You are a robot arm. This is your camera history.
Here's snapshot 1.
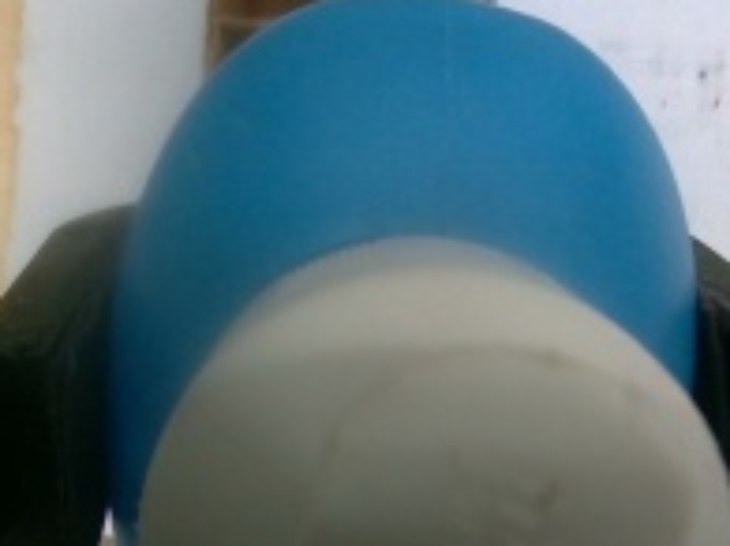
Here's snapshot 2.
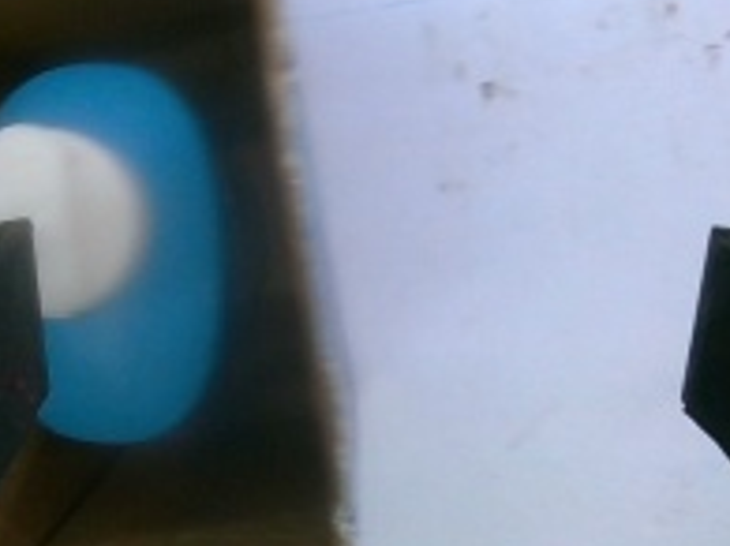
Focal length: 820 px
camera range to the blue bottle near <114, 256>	6in.
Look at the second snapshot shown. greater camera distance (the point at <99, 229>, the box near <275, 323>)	The box near <275, 323>.
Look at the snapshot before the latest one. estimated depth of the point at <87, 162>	17in.
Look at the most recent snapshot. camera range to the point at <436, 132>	13in.
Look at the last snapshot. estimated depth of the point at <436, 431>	13in.
